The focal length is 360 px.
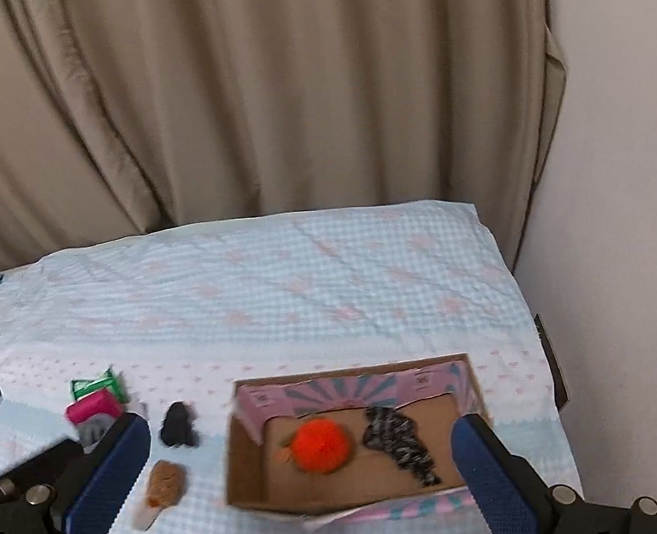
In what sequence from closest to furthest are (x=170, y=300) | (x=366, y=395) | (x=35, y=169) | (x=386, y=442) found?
1. (x=386, y=442)
2. (x=366, y=395)
3. (x=170, y=300)
4. (x=35, y=169)

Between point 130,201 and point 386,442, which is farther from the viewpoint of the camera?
point 130,201

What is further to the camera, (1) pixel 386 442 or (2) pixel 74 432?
(2) pixel 74 432

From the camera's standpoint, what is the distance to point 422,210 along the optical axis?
0.760 m

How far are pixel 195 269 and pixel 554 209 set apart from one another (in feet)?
2.624

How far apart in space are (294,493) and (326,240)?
0.479 m

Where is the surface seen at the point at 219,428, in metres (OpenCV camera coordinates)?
(-0.163, 0.241, 0.483)

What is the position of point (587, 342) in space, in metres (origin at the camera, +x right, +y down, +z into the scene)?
(0.512, 0.124, 0.555)

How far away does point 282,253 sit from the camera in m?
0.721

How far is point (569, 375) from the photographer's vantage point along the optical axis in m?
0.611

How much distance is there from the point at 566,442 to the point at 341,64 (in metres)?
0.786

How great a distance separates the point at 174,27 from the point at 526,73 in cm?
73.5

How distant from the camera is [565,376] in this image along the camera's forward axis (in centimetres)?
62.7

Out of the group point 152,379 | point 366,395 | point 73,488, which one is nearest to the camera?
point 73,488

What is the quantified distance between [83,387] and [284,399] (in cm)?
38.8

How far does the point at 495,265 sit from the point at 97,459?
720 mm

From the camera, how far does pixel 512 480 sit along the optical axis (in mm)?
68

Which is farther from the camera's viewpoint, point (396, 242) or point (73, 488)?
point (396, 242)

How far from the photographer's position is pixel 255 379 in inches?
17.05

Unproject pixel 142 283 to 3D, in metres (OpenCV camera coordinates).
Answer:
(-0.422, 0.029, 0.741)

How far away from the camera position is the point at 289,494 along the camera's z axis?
0.395 meters

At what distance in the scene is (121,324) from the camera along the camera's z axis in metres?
0.665

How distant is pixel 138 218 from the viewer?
90.4 cm
